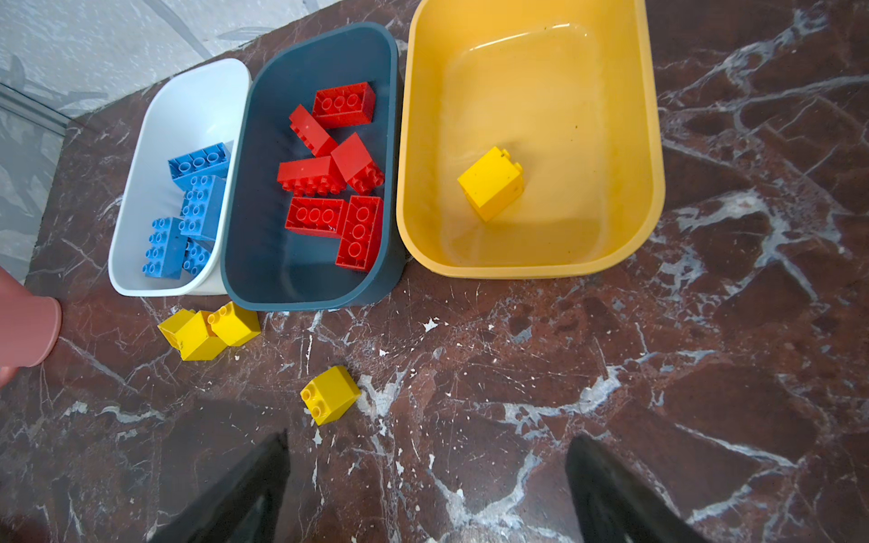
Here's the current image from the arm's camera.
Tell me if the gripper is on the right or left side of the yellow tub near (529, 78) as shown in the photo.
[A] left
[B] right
A

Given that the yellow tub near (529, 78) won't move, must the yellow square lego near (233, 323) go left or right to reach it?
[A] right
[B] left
A

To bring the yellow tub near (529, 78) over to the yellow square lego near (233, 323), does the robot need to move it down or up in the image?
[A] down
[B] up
A

